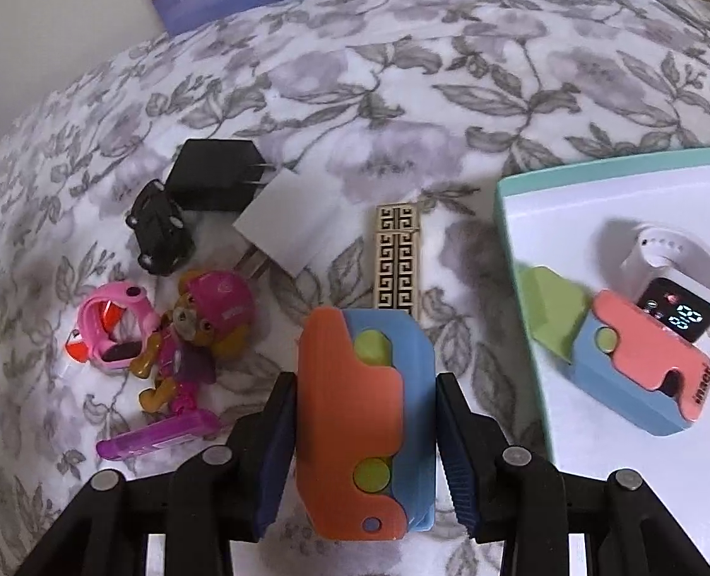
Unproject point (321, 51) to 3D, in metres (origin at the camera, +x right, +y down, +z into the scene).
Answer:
(-0.028, -0.190, 0.268)

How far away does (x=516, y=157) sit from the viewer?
0.19m

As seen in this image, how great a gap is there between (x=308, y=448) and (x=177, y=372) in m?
0.10

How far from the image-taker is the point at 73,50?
0.41 meters

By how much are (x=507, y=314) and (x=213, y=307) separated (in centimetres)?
13.2

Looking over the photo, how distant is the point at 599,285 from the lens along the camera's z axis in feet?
0.51

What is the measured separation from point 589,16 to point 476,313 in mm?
291

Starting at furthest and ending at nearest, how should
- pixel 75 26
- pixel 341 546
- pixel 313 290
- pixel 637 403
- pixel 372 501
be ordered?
pixel 75 26, pixel 313 290, pixel 341 546, pixel 637 403, pixel 372 501

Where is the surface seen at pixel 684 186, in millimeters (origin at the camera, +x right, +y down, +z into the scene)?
(189, -57, 157)

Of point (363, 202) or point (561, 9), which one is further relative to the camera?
point (561, 9)

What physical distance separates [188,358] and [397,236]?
115 millimetres

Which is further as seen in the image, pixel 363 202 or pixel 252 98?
pixel 252 98

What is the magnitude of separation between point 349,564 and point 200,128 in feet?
0.98

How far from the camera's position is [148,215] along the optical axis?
21.5cm

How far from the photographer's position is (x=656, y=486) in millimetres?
115

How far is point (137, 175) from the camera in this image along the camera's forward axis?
0.27 meters

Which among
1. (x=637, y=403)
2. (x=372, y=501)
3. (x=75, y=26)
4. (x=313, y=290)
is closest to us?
(x=372, y=501)

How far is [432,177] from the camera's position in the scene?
0.658 feet

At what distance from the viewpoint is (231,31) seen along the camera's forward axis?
1.074 ft

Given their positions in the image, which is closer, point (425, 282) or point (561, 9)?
point (425, 282)

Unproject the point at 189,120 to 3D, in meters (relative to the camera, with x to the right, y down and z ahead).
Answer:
(-0.129, -0.128, 0.259)

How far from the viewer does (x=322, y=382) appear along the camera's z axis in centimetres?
10.6

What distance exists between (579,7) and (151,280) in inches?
16.06
